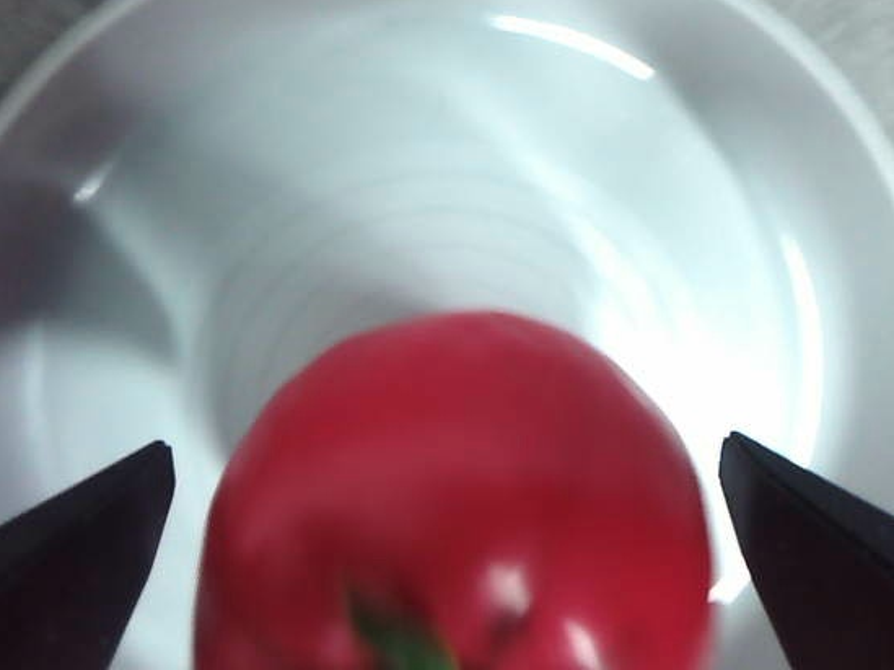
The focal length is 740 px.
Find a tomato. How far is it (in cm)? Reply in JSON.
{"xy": [455, 499], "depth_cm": 9.0}
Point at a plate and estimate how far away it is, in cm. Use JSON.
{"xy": [829, 165], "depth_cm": 13.3}
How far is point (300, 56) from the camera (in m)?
0.130
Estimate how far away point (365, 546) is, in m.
0.090
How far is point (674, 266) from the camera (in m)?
0.145
